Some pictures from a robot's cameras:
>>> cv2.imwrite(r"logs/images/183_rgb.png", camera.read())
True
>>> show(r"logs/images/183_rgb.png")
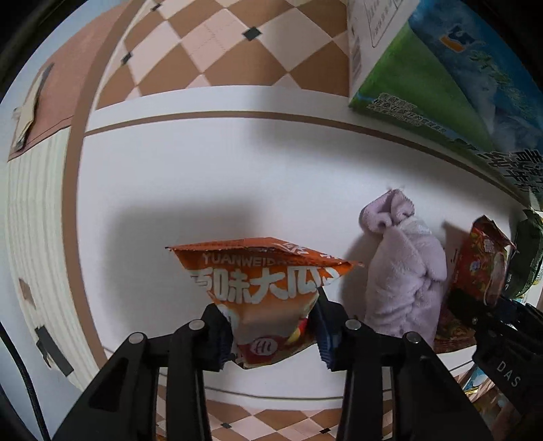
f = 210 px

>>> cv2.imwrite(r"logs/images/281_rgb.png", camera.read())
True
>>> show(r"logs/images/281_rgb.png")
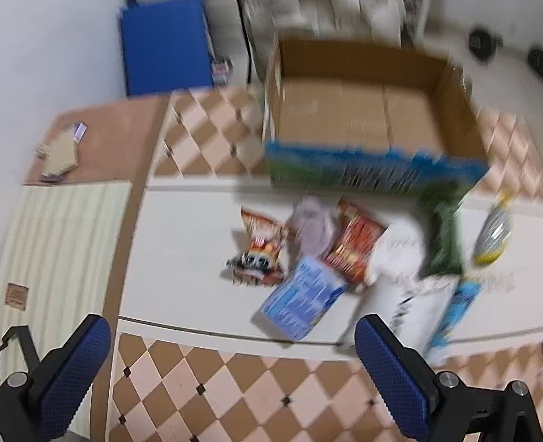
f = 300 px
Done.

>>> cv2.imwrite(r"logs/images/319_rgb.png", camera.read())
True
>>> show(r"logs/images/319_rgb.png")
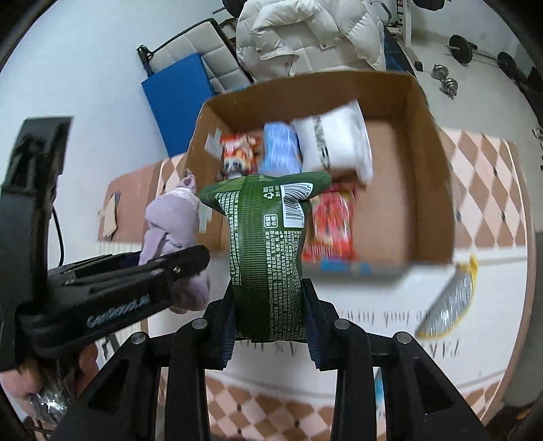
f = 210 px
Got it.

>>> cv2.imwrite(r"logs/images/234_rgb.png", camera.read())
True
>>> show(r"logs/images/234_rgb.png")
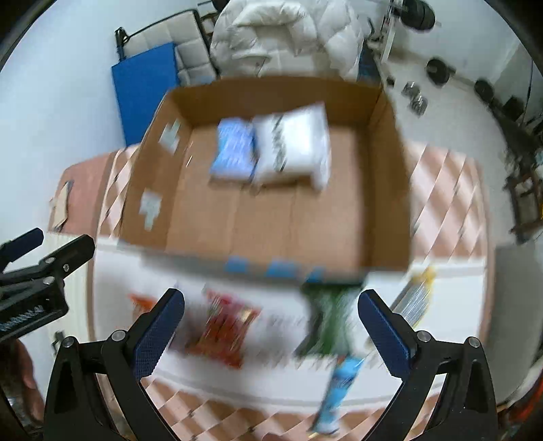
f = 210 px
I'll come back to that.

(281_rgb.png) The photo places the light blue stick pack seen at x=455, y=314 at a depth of 14 inches.
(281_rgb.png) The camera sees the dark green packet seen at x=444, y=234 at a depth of 15 inches.
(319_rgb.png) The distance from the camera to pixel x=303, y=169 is 11 inches.
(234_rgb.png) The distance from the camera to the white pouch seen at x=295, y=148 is 10 inches.
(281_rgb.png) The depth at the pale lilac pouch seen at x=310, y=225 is 16 inches.
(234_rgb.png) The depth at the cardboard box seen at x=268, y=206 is 12 inches.
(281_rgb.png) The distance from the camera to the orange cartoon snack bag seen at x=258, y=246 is 15 inches.
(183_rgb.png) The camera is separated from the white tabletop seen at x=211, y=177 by 4 inches.
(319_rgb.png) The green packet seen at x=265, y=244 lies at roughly 4 inches from the camera.
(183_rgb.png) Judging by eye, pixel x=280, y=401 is 5 inches from the camera.
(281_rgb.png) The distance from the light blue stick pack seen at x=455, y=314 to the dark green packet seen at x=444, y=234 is 5 inches.
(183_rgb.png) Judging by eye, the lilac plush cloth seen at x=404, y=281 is 4 inches from the camera.
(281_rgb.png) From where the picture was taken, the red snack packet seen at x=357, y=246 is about 15 inches away.
